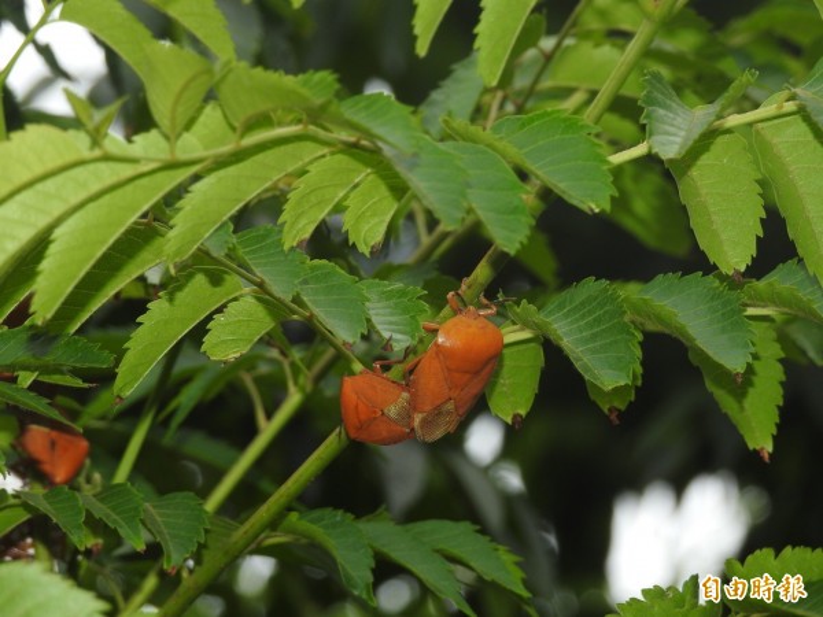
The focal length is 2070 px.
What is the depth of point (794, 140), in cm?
40.8
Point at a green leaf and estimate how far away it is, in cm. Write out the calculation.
Position in the image: (95, 236)
Endpoints: (32, 302), (195, 166)
Apparent size = √((195 - 32)² + (302 - 166)²) = 212 px
True size ≈ 3.7 cm
Distance = focal length × true size / apparent size = 2070 × 3.7 / 212 = 36.1 cm
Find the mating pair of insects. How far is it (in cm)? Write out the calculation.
Position in the image: (425, 383)
Endpoints: (350, 438), (499, 331)
Apparent size = √((499 - 350)² + (438 - 331)²) = 183 px
True size ≈ 3.7 cm
Distance = focal length × true size / apparent size = 2070 × 3.7 / 183 = 41.9 cm
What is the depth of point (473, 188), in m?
0.367
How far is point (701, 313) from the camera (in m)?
0.409
